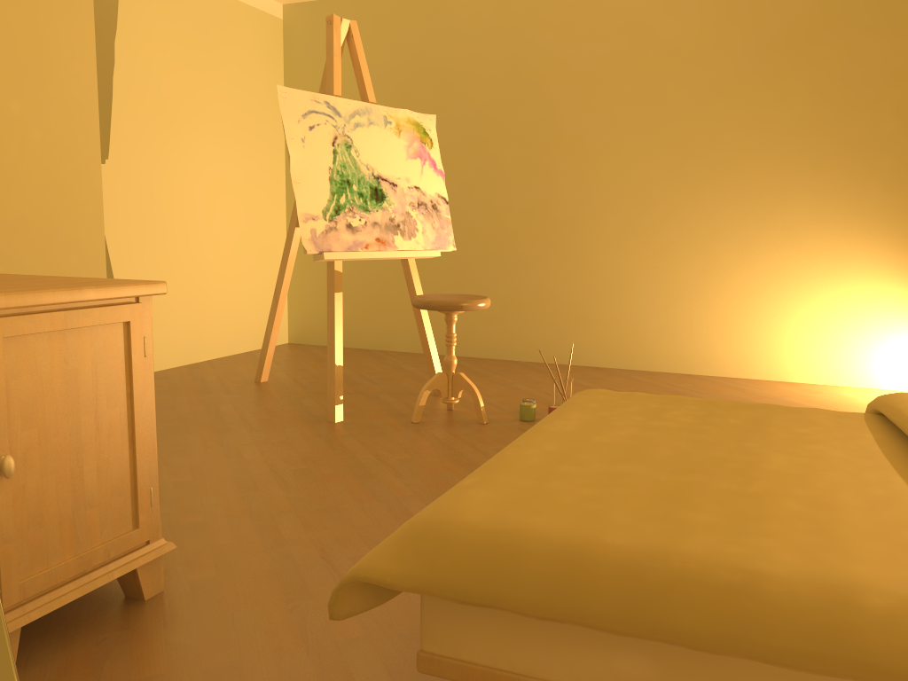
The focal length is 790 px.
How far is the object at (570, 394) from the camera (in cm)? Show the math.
Edge pixels: (573, 379), (550, 409)
Real span: about 18.2 cm
Apparent span = sqrt((573 - 550)^2 + (409 - 379)^2) = 38 px
Depth = focal length * real span / apparent span = 790 * 18.2 / 38 = 378.4 cm
